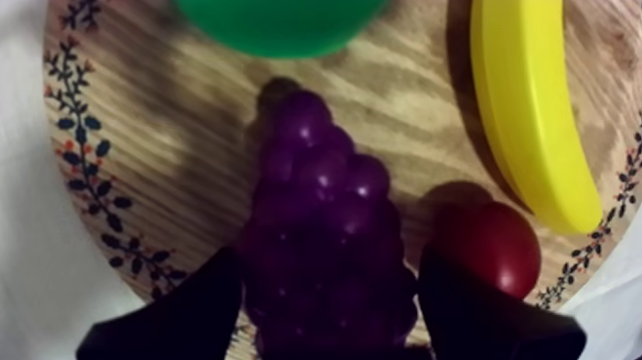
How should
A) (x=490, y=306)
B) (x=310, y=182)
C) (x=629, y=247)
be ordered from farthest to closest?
(x=629, y=247)
(x=310, y=182)
(x=490, y=306)

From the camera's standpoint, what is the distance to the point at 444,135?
0.154 m

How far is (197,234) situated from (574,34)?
198 mm

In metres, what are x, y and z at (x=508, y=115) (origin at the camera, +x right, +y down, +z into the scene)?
(0.068, -0.023, 0.123)

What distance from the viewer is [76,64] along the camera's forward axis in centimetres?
11.7

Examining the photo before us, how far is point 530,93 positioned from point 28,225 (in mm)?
228

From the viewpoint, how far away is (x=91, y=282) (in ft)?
0.532

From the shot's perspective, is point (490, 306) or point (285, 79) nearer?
point (490, 306)

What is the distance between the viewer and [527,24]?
0.105 metres

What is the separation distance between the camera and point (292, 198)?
0.362 feet

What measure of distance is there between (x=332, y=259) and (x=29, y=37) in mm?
153

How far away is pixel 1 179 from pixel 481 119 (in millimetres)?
230

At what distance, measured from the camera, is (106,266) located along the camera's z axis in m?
0.160

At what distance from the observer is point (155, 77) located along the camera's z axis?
0.419 ft

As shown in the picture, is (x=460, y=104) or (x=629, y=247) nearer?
(x=460, y=104)

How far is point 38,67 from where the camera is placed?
12.2cm

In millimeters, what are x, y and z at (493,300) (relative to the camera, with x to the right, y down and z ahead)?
(44, 31, 86)

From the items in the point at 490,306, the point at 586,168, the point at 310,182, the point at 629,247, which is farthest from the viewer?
the point at 629,247

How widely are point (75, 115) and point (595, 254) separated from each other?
0.925 feet

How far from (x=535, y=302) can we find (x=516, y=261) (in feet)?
0.287

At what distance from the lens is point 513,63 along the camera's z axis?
11.2cm

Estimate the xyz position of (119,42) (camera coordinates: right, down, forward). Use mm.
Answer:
(-75, -51, 119)

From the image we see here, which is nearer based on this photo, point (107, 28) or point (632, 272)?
point (107, 28)
